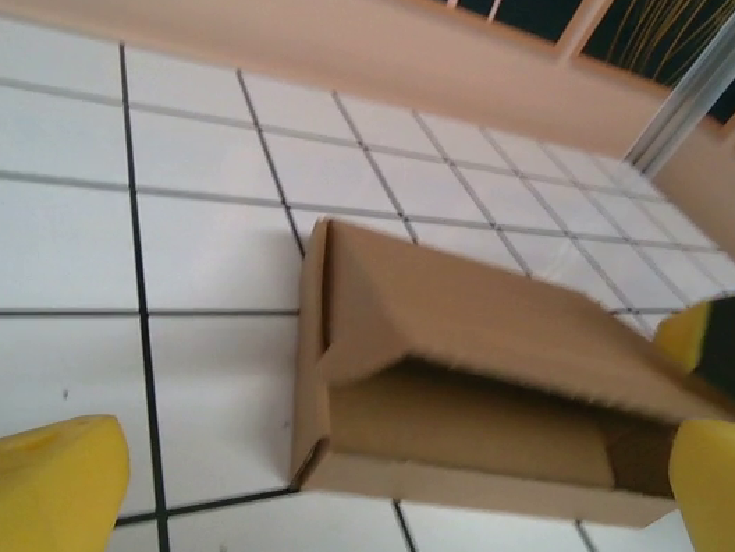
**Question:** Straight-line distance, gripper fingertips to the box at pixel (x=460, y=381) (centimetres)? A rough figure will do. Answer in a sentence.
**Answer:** The straight-line distance between the gripper tips and the box at pixel (x=460, y=381) is 24 cm.

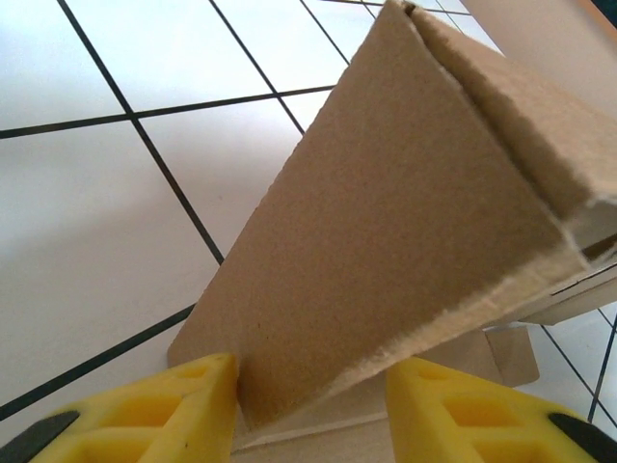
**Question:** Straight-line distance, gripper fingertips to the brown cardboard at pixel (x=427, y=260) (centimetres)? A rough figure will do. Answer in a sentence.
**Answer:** The straight-line distance between the gripper tips and the brown cardboard at pixel (x=427, y=260) is 5 cm.

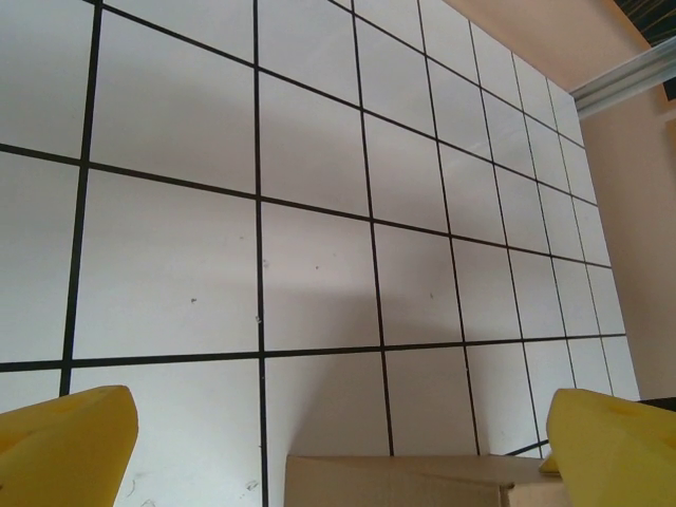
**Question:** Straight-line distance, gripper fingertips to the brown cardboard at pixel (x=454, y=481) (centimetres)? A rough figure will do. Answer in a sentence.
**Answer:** The straight-line distance between the gripper tips and the brown cardboard is 9 cm.

